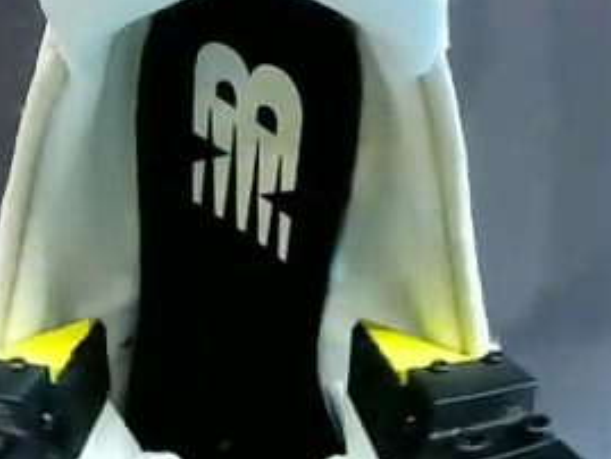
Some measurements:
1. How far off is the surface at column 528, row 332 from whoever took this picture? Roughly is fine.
22 cm
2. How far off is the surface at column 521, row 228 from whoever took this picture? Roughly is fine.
19 cm
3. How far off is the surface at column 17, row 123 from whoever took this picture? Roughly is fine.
15 cm
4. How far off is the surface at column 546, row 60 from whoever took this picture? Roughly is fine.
17 cm
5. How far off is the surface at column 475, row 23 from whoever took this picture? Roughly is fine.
16 cm
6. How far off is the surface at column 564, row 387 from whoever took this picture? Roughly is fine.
24 cm
